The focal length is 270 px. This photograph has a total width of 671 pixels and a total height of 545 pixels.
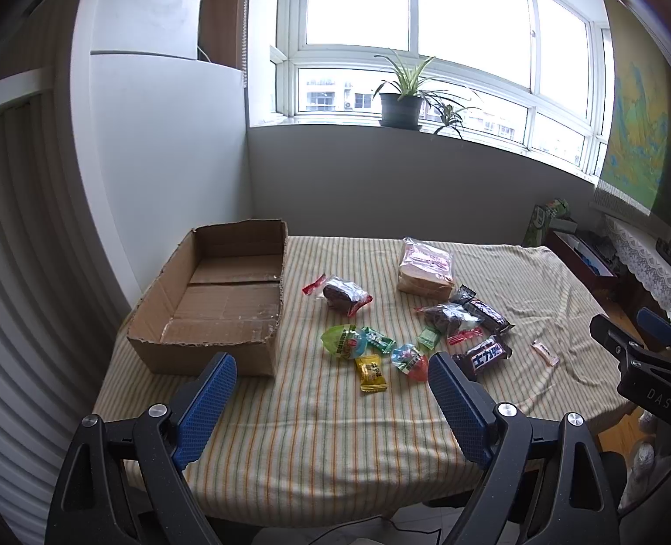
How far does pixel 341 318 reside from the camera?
33.4 cm

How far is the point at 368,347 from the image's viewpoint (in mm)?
293

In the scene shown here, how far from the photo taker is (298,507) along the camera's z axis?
0.15 metres

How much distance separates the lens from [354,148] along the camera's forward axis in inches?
30.68

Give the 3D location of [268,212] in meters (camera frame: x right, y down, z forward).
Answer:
(-0.235, -0.211, 0.904)

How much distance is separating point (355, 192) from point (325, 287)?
0.60 metres

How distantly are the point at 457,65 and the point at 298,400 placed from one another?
174.8 cm

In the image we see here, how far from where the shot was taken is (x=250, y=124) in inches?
28.86

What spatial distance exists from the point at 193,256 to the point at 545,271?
26.09 inches

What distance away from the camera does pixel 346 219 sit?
916 mm

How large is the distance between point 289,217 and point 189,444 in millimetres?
897

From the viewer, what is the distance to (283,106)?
4.174 feet

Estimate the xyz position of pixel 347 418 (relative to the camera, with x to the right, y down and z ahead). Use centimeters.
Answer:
(1.2, 13.4, 22.0)

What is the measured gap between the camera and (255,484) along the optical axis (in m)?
0.16

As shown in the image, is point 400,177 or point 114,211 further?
point 400,177

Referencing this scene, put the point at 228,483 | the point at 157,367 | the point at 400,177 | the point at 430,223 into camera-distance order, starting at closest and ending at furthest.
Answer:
1. the point at 228,483
2. the point at 157,367
3. the point at 400,177
4. the point at 430,223

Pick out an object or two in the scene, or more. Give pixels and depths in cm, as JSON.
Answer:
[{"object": "cardboard box", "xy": [219, 296], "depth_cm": 35.2}]

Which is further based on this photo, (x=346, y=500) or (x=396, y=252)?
(x=396, y=252)
